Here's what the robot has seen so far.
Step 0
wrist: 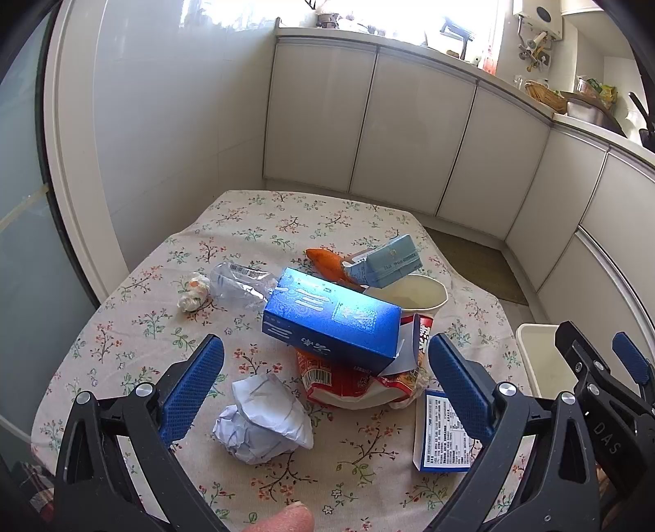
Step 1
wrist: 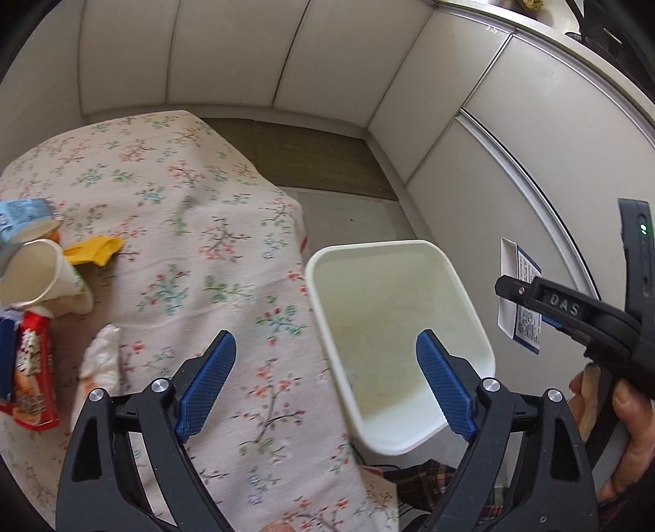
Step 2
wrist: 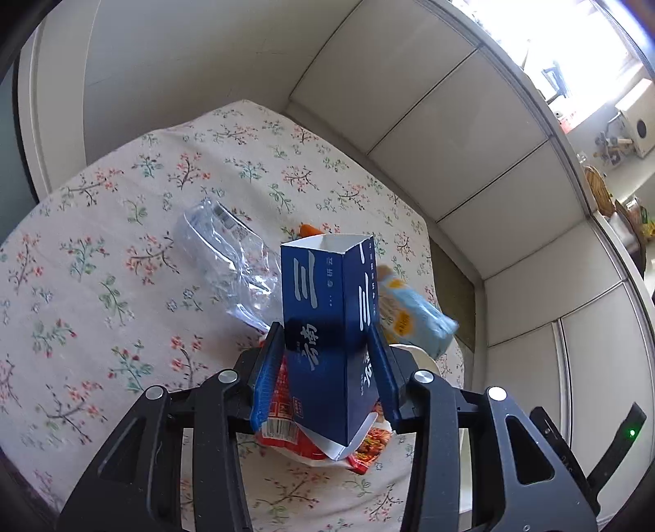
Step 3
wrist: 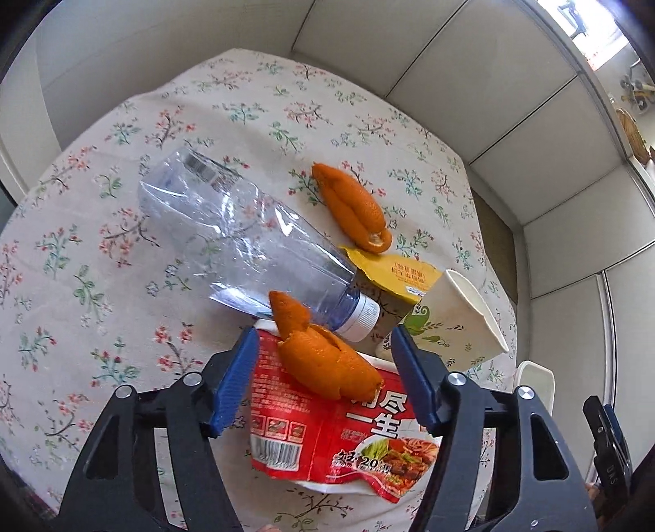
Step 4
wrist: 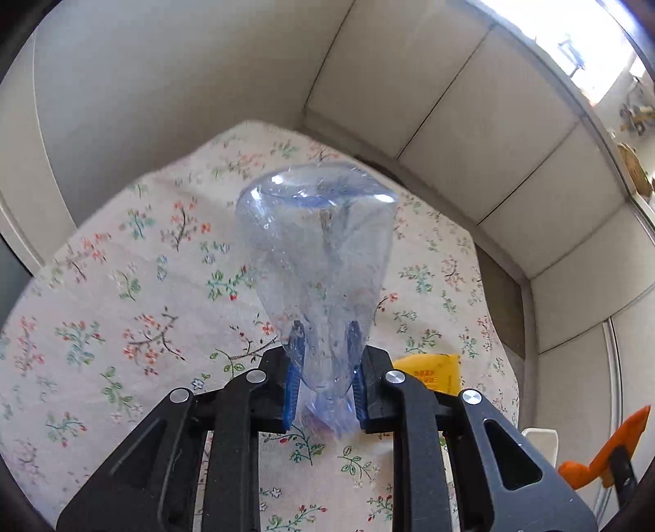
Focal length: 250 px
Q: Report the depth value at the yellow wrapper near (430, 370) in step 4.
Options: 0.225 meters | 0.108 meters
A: 0.225 meters
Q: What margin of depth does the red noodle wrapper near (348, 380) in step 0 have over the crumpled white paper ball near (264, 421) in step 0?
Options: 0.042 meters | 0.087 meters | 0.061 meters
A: 0.061 meters
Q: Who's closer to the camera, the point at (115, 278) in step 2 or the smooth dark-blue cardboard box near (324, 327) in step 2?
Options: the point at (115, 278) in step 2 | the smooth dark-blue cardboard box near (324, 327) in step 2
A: the smooth dark-blue cardboard box near (324, 327) in step 2
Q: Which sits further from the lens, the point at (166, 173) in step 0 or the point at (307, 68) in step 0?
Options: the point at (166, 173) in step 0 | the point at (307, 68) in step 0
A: the point at (307, 68) in step 0
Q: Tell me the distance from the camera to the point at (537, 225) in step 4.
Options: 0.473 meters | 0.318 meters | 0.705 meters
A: 0.705 meters
